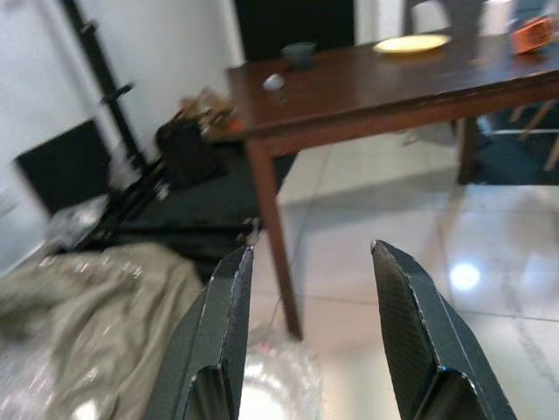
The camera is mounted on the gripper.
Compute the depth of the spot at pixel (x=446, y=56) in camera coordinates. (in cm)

Measured from the camera, the spot at pixel (x=446, y=56) is 95.1 cm away.

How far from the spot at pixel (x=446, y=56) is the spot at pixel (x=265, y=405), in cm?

The distance from the spot at pixel (x=265, y=405) to the spot at pixel (x=446, y=56) is 95.3 cm.

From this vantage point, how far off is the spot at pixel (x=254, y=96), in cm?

The camera depth at the spot at pixel (x=254, y=96) is 89.7 cm.

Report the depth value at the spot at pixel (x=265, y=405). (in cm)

Relative to the camera, the spot at pixel (x=265, y=405) sits at a depth of 64.9 cm.

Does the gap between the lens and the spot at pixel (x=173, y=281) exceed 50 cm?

Yes.

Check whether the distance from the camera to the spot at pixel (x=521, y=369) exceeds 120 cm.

No.

